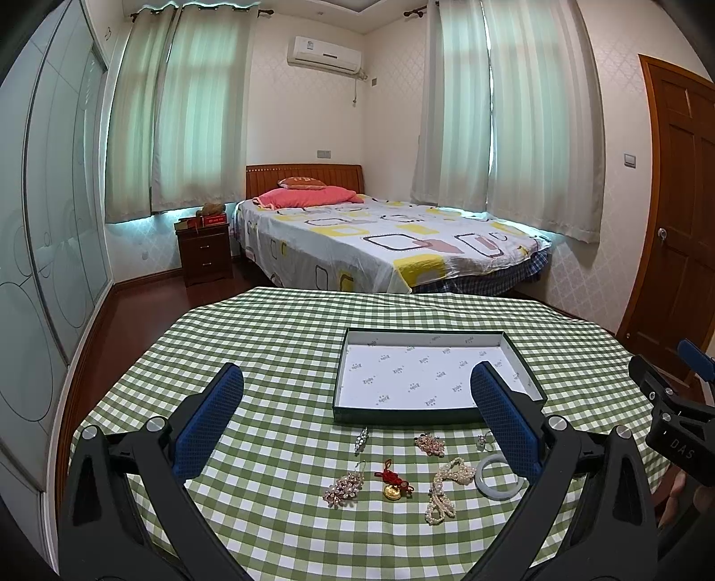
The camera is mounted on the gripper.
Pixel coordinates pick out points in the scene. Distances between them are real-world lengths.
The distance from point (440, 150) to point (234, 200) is 1.83 meters.
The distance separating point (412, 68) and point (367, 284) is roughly 2.51 meters.
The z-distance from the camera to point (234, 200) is 2.21 meters.
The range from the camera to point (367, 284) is 0.90 meters.
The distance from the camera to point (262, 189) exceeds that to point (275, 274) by 0.80 meters.
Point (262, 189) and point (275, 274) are 1.24 meters apart.
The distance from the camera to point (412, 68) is 2.05 meters.
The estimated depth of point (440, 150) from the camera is 2.00 meters.
